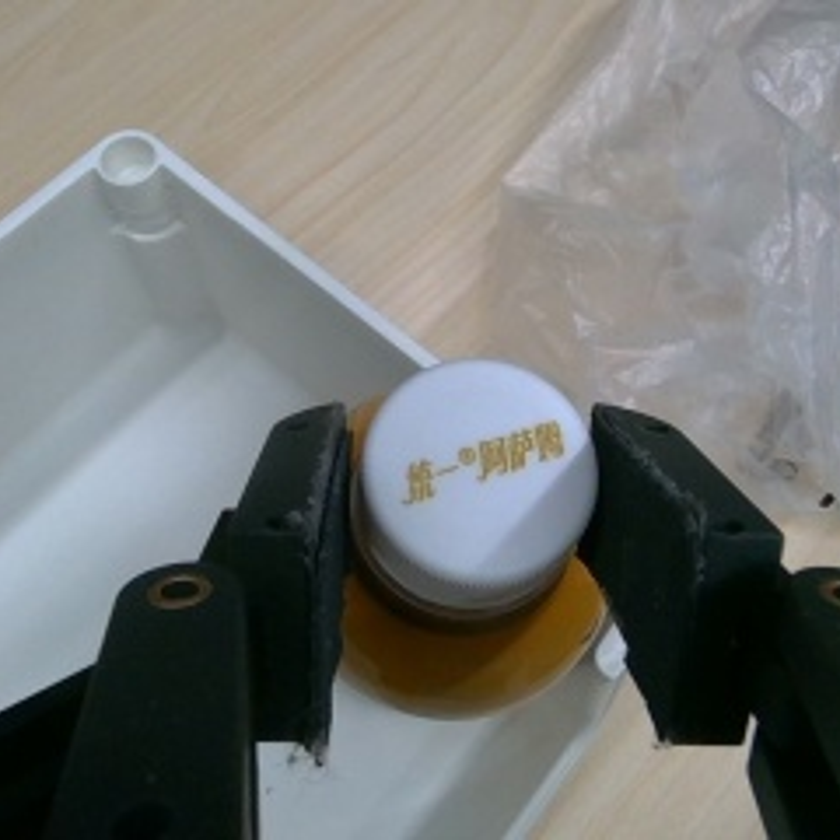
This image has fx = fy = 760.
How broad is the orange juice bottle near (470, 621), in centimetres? Around 2.5 centimetres across.
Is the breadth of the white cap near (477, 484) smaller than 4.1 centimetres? Yep
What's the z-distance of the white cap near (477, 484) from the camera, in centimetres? Looks like 8.7 centimetres.
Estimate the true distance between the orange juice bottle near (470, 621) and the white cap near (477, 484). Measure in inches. 0.7 inches
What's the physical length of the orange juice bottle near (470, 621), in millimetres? It measures roughly 48 millimetres.
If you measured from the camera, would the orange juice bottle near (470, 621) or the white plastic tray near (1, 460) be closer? The closer one is the orange juice bottle.
